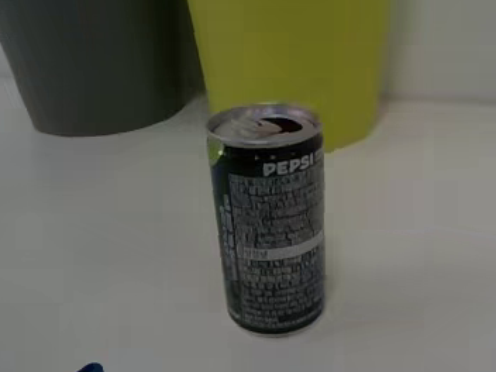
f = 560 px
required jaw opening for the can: 48 mm
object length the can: 109 mm
